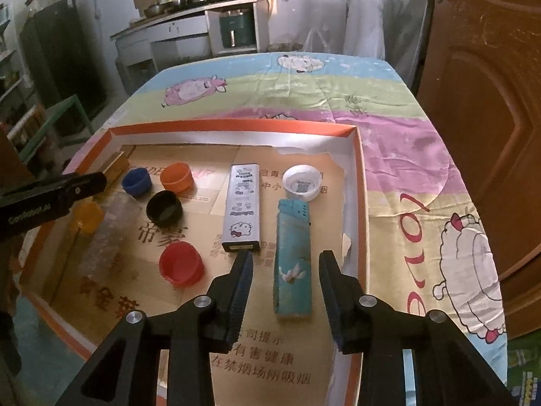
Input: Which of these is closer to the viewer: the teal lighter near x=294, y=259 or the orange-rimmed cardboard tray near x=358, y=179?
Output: teal lighter
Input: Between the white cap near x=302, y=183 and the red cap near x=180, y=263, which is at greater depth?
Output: white cap
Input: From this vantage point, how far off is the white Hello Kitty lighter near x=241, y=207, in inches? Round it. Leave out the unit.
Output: 6
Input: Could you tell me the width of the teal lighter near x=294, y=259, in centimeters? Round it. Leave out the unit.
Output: 2
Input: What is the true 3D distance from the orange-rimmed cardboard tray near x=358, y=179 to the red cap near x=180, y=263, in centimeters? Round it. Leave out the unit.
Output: 14
